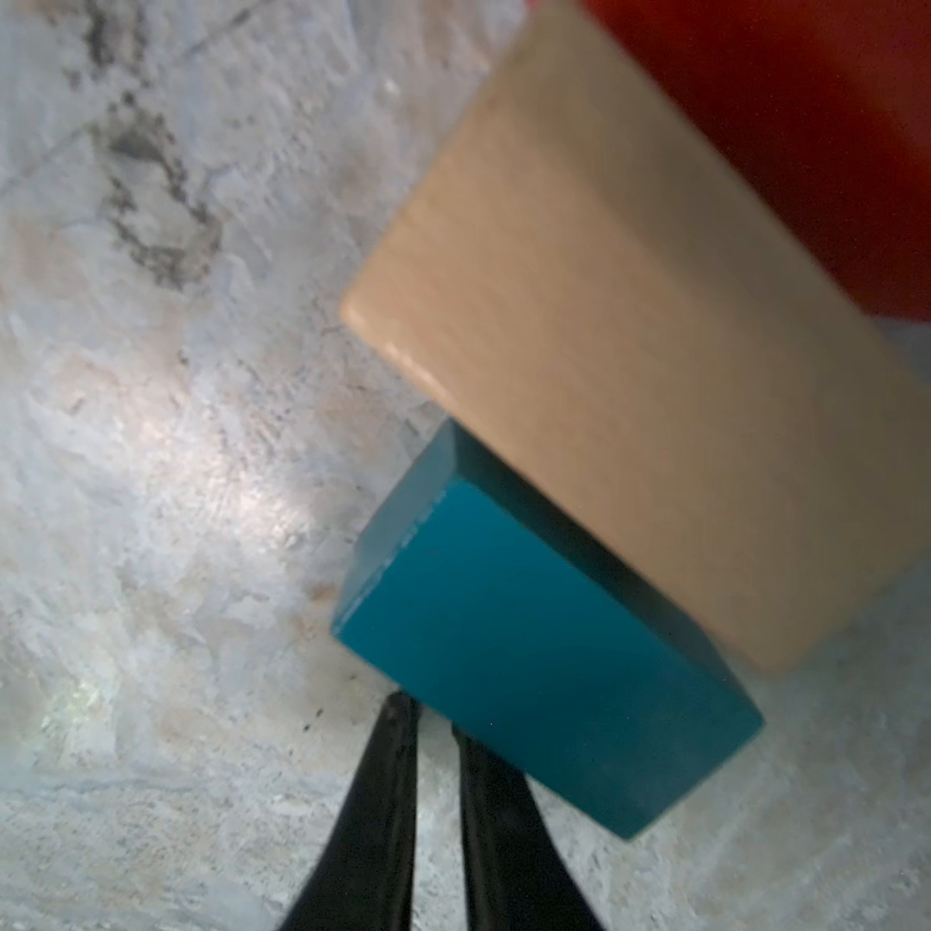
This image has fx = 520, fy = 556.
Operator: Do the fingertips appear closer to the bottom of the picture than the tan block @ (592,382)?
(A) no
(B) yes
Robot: (B) yes
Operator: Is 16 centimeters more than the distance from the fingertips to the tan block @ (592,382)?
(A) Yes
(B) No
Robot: (A) Yes
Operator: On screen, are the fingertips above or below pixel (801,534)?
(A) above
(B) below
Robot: (B) below
